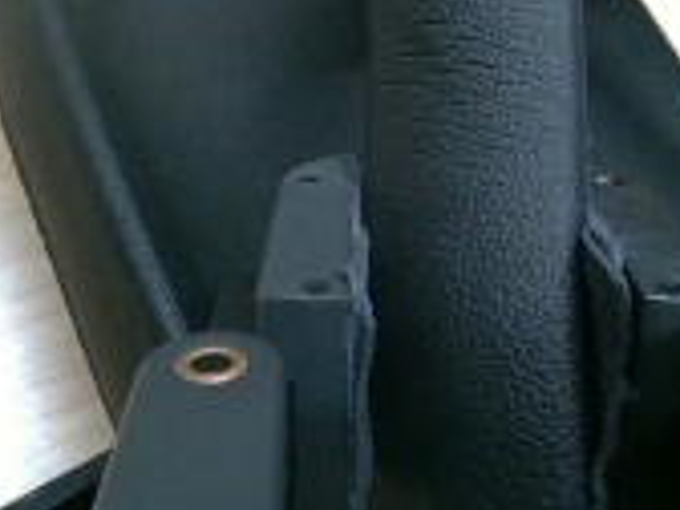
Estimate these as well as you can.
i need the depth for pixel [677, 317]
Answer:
0.077 m
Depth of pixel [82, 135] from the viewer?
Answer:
0.101 m
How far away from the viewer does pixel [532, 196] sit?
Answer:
0.086 m
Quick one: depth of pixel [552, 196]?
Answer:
0.087 m
